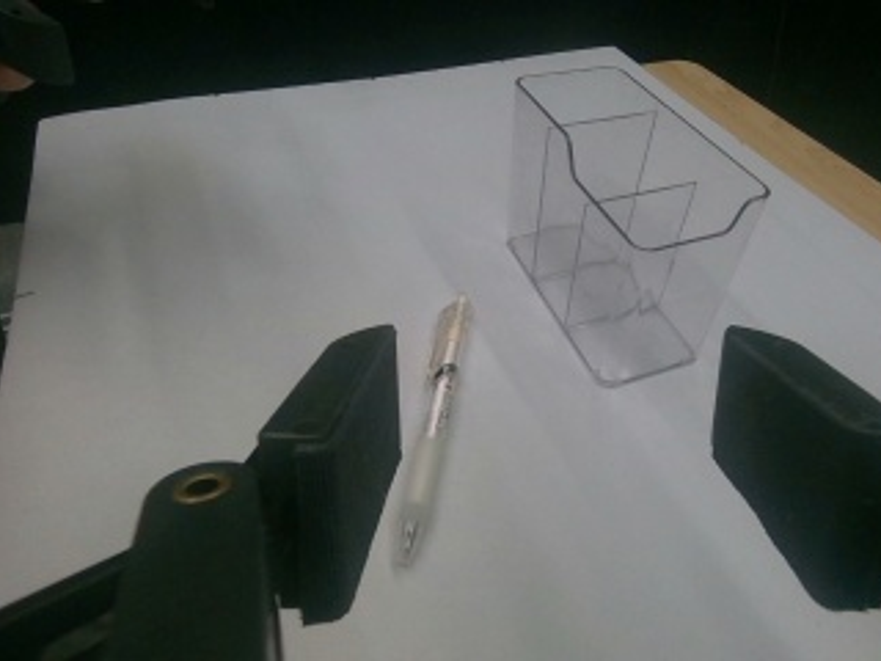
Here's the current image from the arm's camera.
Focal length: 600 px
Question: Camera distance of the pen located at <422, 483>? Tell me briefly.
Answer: It's roughly 25.3 centimeters from the lens.

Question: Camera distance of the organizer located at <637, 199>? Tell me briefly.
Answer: It's roughly 27.2 centimeters from the lens.

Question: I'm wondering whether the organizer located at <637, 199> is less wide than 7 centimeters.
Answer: no

